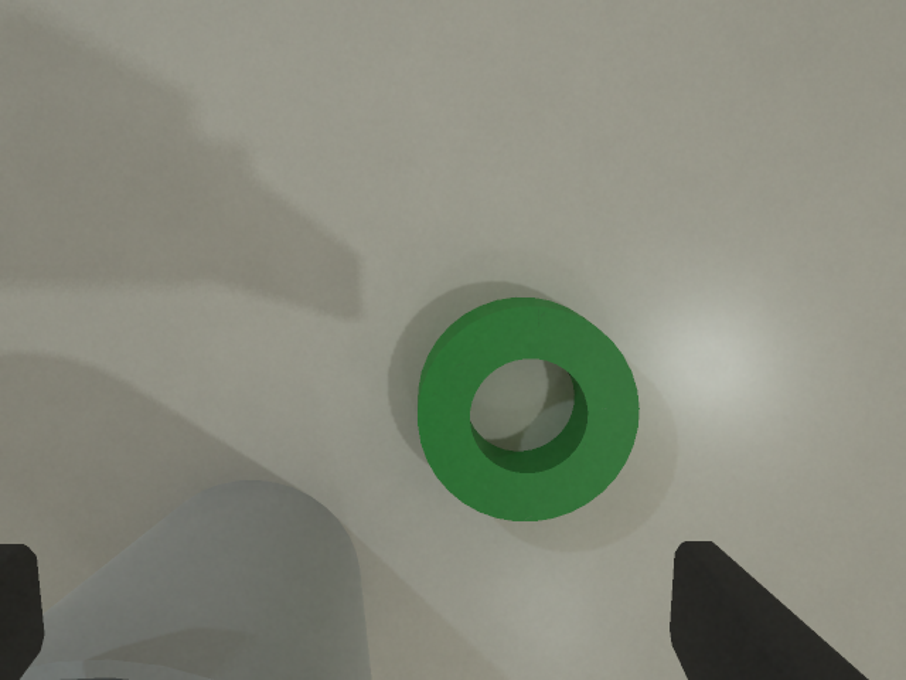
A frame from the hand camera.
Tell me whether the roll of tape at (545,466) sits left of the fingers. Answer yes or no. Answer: No.
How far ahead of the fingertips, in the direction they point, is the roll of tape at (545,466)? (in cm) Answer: 10.5
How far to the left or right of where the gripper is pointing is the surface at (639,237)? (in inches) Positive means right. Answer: +2.7
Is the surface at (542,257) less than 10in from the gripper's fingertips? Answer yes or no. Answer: Yes.
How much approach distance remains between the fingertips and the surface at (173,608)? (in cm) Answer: 2.7
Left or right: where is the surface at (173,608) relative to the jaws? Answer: left
